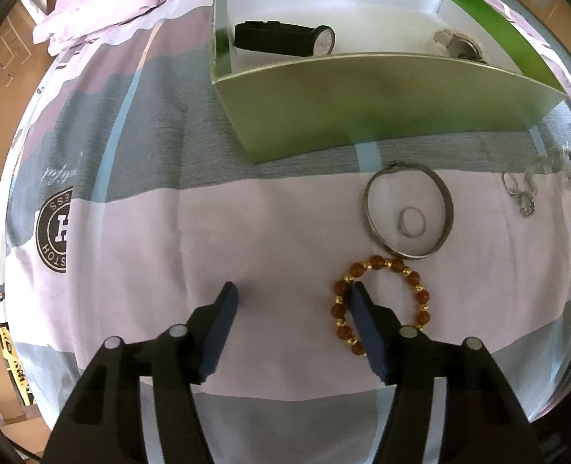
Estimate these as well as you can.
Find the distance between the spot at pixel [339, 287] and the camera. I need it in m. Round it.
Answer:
0.12 m.
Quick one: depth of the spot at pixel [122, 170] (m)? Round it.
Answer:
0.15 m.
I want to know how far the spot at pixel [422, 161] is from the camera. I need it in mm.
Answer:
132 mm.
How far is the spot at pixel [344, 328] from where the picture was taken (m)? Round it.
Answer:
0.12 m.
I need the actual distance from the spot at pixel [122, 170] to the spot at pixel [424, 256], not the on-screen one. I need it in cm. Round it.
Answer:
22 cm.
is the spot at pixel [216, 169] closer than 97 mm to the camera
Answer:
No.
